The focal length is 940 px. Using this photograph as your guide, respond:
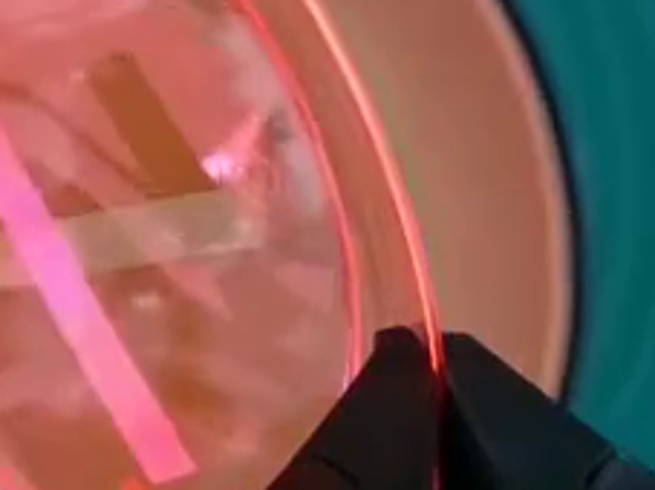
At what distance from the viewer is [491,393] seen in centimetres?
8.8

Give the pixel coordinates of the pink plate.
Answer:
(18, 232)

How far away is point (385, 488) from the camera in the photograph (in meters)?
0.069

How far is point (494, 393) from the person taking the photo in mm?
88

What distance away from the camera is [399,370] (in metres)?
0.093

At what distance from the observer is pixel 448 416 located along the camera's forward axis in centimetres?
8.7

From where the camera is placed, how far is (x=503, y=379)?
9.2 centimetres

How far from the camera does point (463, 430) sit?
0.276 ft
